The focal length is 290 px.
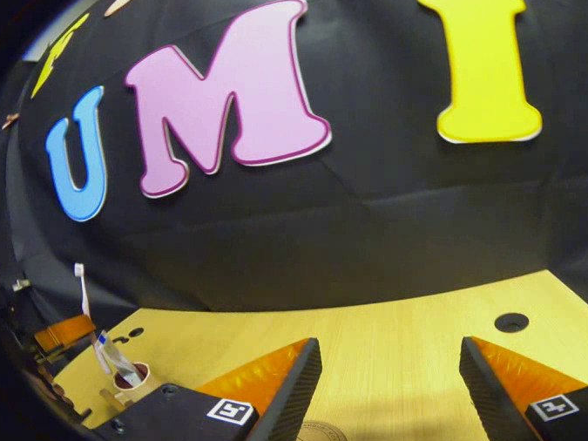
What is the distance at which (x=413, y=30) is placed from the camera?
0.910 feet

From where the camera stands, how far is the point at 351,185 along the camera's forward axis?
395mm

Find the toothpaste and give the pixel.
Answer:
(114, 354)

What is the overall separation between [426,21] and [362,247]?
0.408m

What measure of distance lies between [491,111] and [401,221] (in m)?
0.231

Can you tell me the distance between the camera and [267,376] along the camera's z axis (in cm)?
11.1

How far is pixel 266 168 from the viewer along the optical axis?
1.360ft

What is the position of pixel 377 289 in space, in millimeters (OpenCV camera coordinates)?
(144, 141, 472)

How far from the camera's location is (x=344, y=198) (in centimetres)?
40.6

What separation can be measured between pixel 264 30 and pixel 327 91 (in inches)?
6.19

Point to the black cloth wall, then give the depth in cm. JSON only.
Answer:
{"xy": [384, 231], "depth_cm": 41.3}

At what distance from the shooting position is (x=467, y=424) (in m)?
0.176

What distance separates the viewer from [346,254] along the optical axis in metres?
0.452

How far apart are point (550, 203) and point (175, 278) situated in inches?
30.11

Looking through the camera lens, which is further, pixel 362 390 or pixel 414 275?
pixel 414 275

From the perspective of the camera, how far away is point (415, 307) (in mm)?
437

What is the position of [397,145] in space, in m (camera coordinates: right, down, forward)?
(0.136, -0.118, 0.352)

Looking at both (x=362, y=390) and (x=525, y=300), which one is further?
(x=525, y=300)
